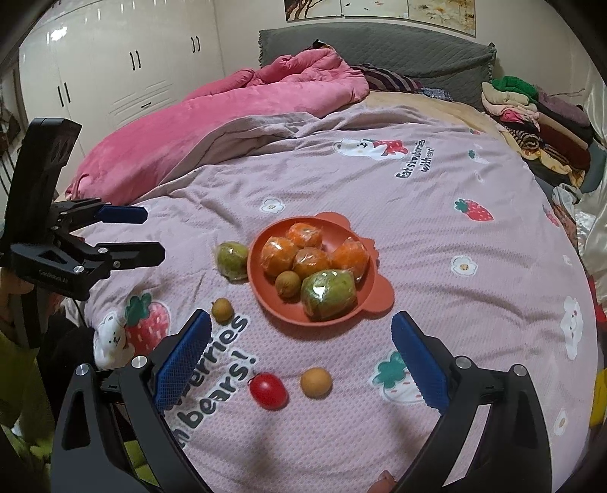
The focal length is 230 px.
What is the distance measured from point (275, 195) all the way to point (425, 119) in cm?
65.9

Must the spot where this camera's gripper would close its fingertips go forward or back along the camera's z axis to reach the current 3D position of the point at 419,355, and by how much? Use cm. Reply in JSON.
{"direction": "back", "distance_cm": 5.1}

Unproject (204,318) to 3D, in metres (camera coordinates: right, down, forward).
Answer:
(-0.047, 0.034, 0.104)

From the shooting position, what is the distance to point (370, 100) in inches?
37.98

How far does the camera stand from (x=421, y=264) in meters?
0.239

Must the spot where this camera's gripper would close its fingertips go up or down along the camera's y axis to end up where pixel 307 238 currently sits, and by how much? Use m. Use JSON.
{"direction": "up", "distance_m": 0.049}

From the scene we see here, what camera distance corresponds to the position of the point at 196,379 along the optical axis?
18.2 cm

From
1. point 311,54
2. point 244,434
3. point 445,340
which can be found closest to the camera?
point 244,434

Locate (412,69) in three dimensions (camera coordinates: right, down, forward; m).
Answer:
(0.877, -1.417, 1.260)

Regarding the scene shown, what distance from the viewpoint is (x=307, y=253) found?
0.241 metres

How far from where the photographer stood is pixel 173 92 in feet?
5.904

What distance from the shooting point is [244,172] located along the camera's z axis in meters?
0.407

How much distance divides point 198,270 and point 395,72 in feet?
6.578

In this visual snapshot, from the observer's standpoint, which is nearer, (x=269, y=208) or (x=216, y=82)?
(x=269, y=208)

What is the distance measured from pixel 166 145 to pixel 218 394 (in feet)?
1.549

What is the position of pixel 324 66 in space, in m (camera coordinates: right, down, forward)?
(0.159, -1.204, 1.176)

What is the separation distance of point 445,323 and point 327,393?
5.12 inches

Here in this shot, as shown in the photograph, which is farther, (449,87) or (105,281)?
(449,87)

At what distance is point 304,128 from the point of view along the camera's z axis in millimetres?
535

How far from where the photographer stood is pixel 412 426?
0.427ft

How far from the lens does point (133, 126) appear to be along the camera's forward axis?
0.408m

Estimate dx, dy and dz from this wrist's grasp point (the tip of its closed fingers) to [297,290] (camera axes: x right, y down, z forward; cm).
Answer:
(-0.4, 0.4, 10.3)

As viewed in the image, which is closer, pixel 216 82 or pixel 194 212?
pixel 194 212

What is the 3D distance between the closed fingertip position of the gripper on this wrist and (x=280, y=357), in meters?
0.091

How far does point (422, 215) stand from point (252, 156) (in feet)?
1.222

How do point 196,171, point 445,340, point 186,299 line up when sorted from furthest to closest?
point 196,171
point 186,299
point 445,340

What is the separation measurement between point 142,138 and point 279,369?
21.32 inches
